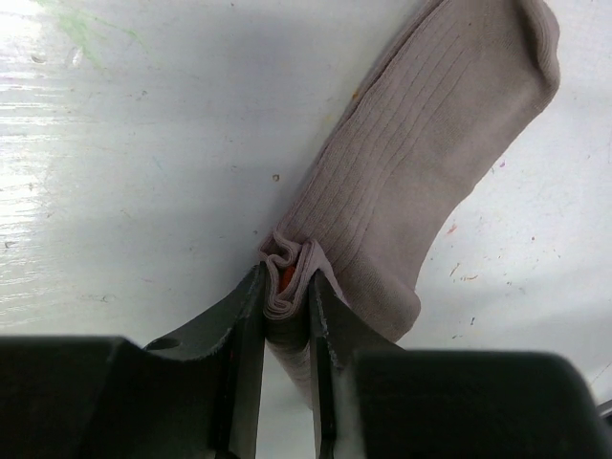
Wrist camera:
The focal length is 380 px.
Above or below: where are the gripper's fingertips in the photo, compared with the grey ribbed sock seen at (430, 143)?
below
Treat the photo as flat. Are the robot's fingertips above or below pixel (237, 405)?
above
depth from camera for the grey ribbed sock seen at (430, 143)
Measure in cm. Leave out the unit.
16
